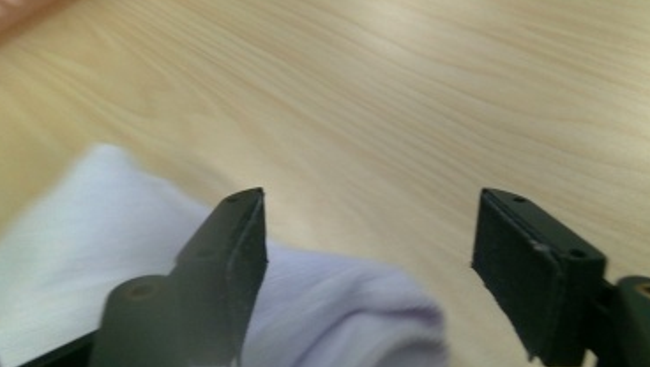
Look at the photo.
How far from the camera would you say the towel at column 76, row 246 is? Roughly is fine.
18 centimeters.
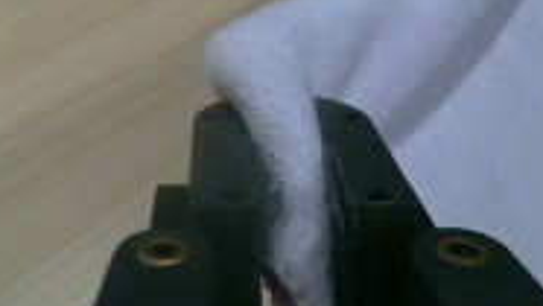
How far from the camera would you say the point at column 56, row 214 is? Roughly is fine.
24 centimeters.
